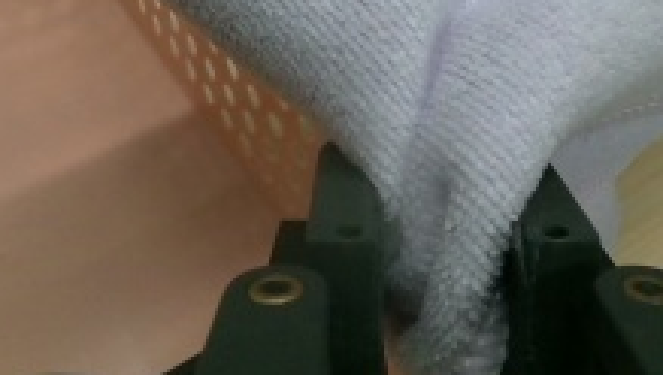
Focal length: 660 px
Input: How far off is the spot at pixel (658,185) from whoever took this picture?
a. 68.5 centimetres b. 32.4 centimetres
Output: b
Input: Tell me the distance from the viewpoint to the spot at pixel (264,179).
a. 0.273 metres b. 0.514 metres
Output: a
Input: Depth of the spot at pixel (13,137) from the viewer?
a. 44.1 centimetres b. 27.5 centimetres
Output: b
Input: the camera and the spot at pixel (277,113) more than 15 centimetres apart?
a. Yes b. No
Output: a
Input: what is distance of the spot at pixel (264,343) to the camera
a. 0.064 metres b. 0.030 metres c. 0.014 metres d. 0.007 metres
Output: a
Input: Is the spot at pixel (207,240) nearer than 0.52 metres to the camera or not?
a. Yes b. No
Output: a
